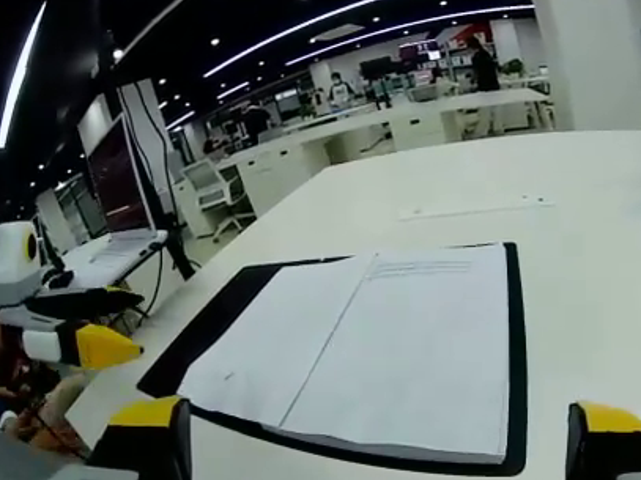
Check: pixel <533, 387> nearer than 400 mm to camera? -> yes
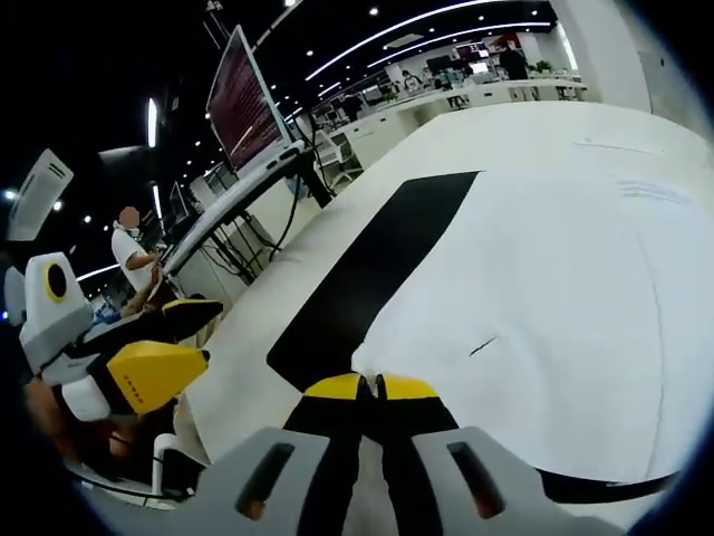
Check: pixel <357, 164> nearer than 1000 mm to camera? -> no
